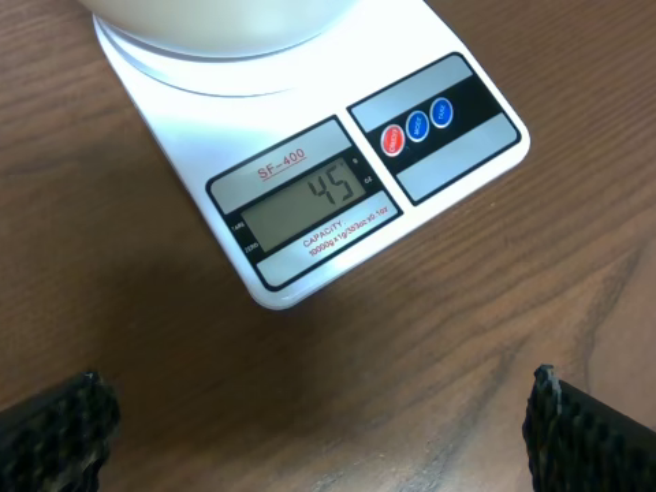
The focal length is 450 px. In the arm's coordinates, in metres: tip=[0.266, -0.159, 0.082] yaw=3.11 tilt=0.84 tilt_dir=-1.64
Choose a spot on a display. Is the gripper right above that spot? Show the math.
Display: pixel (325, 190)
Where the gripper would land: (310, 414)
Offset right in the image ≈ 0.004 m
Offset up in the image ≈ 0.089 m
Image right, in the arm's axes = (cos(yaw), sin(yaw)) = (cos(3.11), sin(3.11)) = (-1.000, 0.032)
Image up, in the arm's axes = (-sin(yaw), cos(yaw)) = (-0.032, -1.000)
Move = offset right × image right + offset up × image up = 0.004 × (-1.000, 0.032) + 0.089 × (-0.032, -1.000) = (-0.007, -0.089) m
Target = tip + move = (0.266, -0.159) + (-0.007, -0.089) = (0.259, -0.248) m
Length of the move = √((-0.007)² + (-0.089)²) = 0.089 m
Lined up (within 0.02 m)? 0.089 ≥ 0.02, so no
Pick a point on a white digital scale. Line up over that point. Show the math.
White digital scale: pixel (331, 137)
Where the gripper would land: (310, 414)
Offset right in the image ≈ 0.006 m
Offset up in the image ≈ 0.114 m
Image right, in the arm's axes = (cos(yaw), sin(yaw)) = (cos(3.11), sin(3.11)) = (-1.000, 0.032)
Image up, in the arm's axes = (-sin(yaw), cos(yaw)) = (-0.032, -1.000)
Move = offset right × image right + offset up × image up = 0.006 × (-1.000, 0.032) + 0.114 × (-0.032, -1.000) = (-0.010, -0.114) m
Target = tip + move = (0.266, -0.159) + (-0.010, -0.114) = (0.256, -0.273) m
Length of the move = √((-0.010)² + (-0.114)²) = 0.114 m
Already lined up (within 0.02 m)? 0.114 ≥ 0.02, so no
